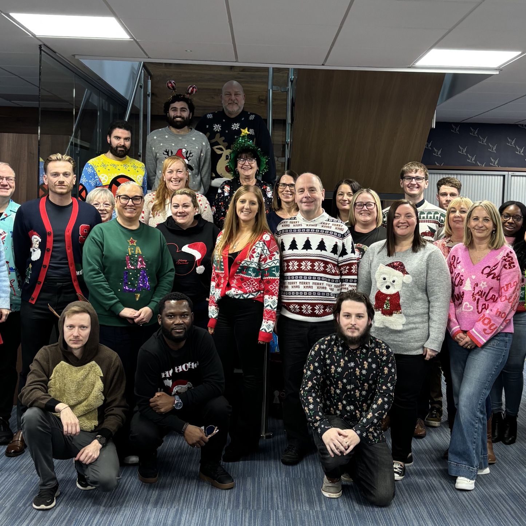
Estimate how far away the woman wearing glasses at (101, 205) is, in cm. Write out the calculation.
Edge pixels: (90, 191), (113, 218)
Real size ≈ 23.6 cm
Apparent size = sqrt((113 - 90)^2 + (218 - 191)^2) = 35 px
Focal length ≈ 580 px
Depth = focal length * real size / apparent size = 580 * 23.6 / 35 = 391.1 cm
